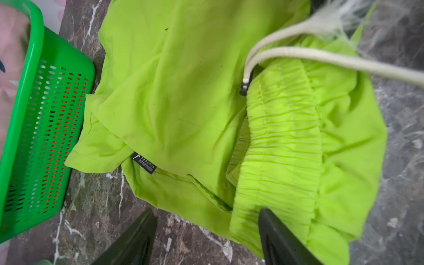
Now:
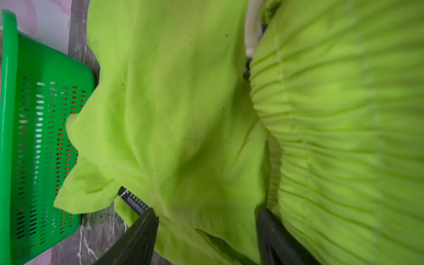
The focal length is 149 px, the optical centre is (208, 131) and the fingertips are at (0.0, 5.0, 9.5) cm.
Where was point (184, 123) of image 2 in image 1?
[189, 112]
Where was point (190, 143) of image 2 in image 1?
[192, 126]
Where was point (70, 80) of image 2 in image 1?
[76, 68]
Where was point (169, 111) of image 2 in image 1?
[180, 103]
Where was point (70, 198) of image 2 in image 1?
[83, 160]
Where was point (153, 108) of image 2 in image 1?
[169, 100]
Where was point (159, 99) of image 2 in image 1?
[175, 95]
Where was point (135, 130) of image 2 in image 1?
[157, 113]
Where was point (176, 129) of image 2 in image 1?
[183, 116]
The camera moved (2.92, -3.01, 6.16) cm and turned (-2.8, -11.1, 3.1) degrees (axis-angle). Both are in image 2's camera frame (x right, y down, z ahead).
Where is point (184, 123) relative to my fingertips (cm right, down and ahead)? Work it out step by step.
Same point in image 1: (189, 112)
Lens distortion: small
With the camera's turn undone = (189, 112) rotated by (2.8, 11.1, -3.1) degrees = (217, 105)
Parallax in x = 217 - 184 = 33 px
Pixels from centre = 217 - 208 = 9 px
Depth = (focal length * move right - pixels from centre * move ahead) / parallax = (149 * 2.92 - 9 * 6.16) / 33 = (435.08 - 55.44) / 33 = 379.64 / 33 = 11.5 cm
Right of the camera = (x - centre x) * depth / focal length = (184 - 208) * 11.5 / 149 = -1.9 cm
Down from the camera = (y - centre y) * depth / focal length = (123 - 131) * 11.5 / 149 = -0.6 cm
From the fingertips = (right, down, depth) - fingertips = (-1.9, -0.6, 11.5) - (0.0, 5.0, 9.5) = (-1.9, -5.6, 2.0) cm
Between the fingers? no
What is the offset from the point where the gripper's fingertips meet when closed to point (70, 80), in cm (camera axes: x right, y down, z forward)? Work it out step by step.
Same point in image 1: (76, 68)
Lens distortion: small
With the camera's turn undone = (76, 68) rotated by (2.8, 11.1, -3.1) degrees = (116, 74)
Parallax in x = 116 - 70 = 46 px
Pixels from centre = 116 - 208 = -92 px
Depth = (focal length * move right - pixels from centre * move ahead) / parallax = (149 * 2.92 - (-92) * 6.16) / 46 = (435.08 - (-566.72)) / 46 = 1001.8 / 46 = 21.8 cm
Right of the camera: about -20.3 cm
Down from the camera: about -7.0 cm
From the fingertips = (right, down, depth) - fingertips = (-20.3, -7.0, 21.8) - (0.0, 5.0, 9.5) = (-20.3, -12.0, 12.3) cm
Between the fingers? no
